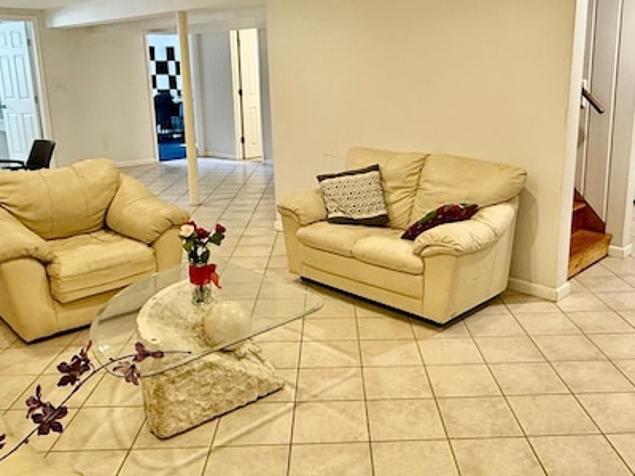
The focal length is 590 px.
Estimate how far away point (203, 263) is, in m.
2.479
